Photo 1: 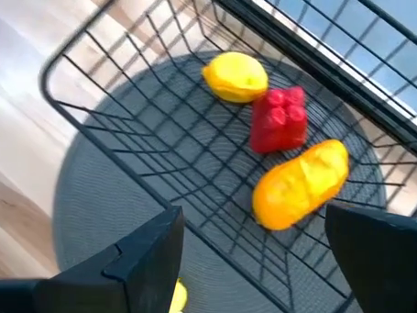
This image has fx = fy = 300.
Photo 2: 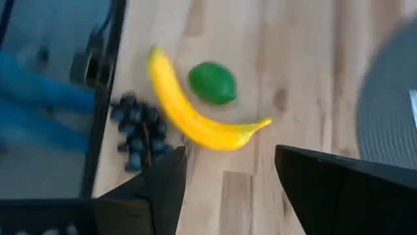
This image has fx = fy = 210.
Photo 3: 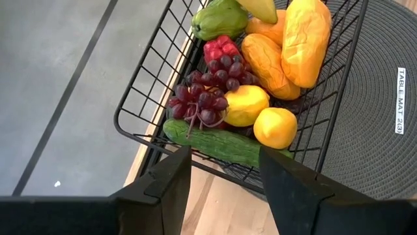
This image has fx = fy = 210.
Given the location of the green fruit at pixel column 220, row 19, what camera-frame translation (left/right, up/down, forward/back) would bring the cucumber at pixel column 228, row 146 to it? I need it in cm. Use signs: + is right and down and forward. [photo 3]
(-0.8, -17.8, 3.8)
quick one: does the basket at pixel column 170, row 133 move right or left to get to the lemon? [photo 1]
right
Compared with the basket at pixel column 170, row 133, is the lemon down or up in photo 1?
up
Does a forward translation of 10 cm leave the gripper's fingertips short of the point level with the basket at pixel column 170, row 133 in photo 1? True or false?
True
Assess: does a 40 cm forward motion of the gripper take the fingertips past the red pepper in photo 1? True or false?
True
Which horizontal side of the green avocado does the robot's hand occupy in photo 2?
right
